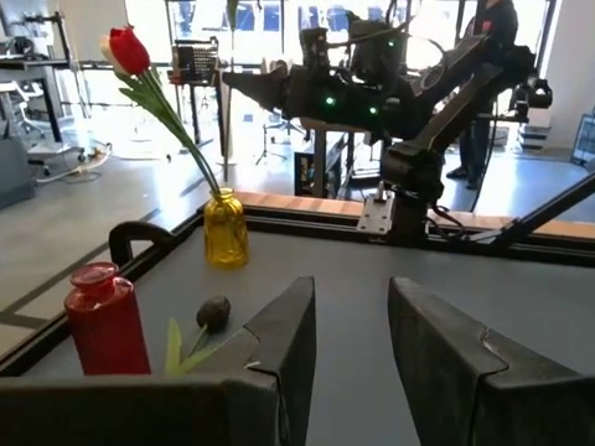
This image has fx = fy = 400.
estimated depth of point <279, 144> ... 418.3cm
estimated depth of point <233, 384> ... 3.8cm
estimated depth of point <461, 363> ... 6.2cm
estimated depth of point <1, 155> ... 299.7cm
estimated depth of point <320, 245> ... 65.4cm
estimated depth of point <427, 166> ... 59.4cm
